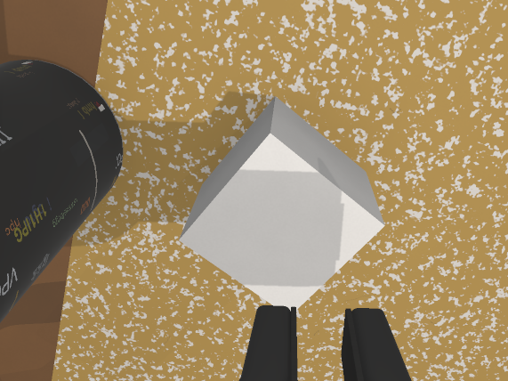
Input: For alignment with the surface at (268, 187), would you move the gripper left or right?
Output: Should be left.
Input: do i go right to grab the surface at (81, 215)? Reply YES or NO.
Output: NO.
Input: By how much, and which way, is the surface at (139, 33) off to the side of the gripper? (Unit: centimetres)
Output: My estimate is 6.6 centimetres left.
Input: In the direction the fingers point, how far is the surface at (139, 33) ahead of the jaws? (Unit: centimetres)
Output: Estimated 10.7 centimetres.
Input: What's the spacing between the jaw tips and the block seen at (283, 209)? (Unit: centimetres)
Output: 5.7 centimetres in a straight line.
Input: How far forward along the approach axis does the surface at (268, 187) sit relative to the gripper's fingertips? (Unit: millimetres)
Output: Looks like 56 millimetres.
